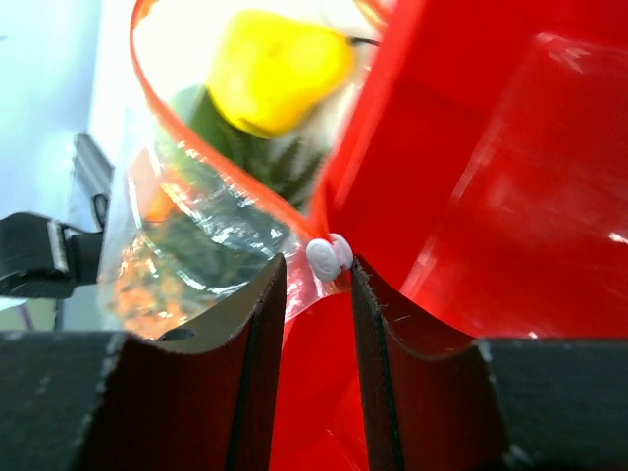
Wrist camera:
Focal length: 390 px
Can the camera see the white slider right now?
Yep.
